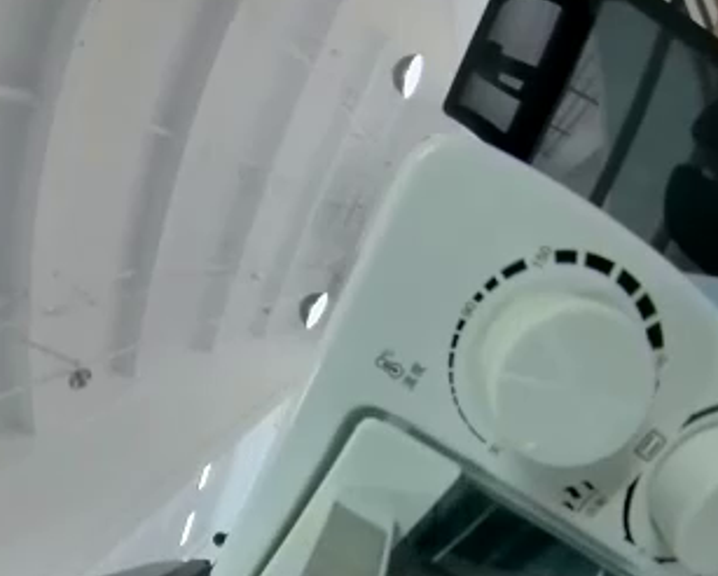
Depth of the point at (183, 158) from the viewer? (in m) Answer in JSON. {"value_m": 3.25}
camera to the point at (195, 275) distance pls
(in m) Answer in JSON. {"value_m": 4.13}
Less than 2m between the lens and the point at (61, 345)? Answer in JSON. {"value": false}
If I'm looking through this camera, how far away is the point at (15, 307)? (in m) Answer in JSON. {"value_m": 1.99}
